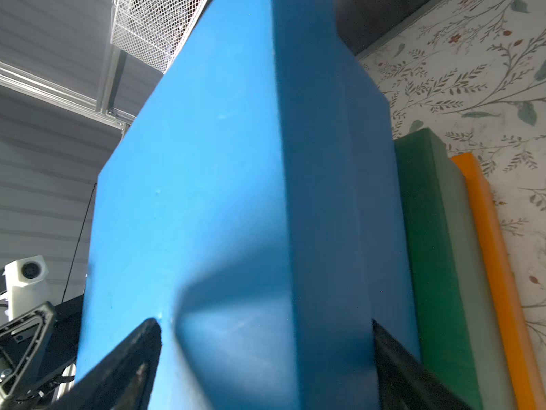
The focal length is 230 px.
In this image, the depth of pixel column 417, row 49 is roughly 44.0 centimetres.
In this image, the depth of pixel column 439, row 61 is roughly 40.8 centimetres.
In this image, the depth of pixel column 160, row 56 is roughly 42.7 centimetres.
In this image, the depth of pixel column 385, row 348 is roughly 8.5 centimetres.
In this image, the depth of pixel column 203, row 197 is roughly 9.2 centimetres.
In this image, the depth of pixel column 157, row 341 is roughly 8.7 centimetres.
